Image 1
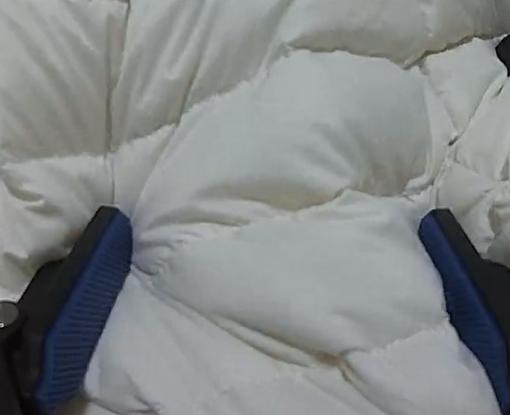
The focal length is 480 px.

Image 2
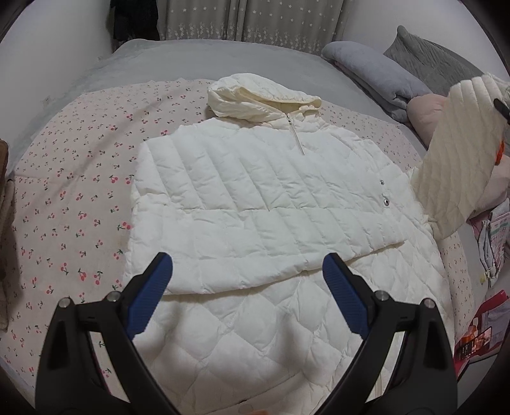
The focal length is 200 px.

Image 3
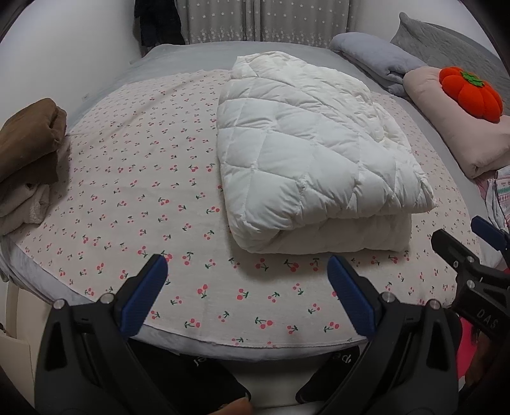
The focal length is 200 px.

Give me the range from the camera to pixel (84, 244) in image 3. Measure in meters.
0.241 m
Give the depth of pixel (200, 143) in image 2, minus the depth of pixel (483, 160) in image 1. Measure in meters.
0.131 m
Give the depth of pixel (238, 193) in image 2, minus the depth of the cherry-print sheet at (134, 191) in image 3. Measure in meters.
-0.081 m
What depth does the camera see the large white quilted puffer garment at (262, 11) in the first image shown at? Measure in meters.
0.105 m
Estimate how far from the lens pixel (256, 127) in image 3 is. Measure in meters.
0.205 m
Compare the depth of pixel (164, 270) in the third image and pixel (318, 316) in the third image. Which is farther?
pixel (318, 316) in the third image
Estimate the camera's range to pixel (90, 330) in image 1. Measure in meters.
0.084 m
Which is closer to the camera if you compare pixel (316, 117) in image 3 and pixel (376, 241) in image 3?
pixel (316, 117) in image 3
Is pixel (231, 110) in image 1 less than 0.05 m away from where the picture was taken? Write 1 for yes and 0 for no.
0
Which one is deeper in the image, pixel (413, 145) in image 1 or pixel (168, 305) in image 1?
pixel (413, 145) in image 1
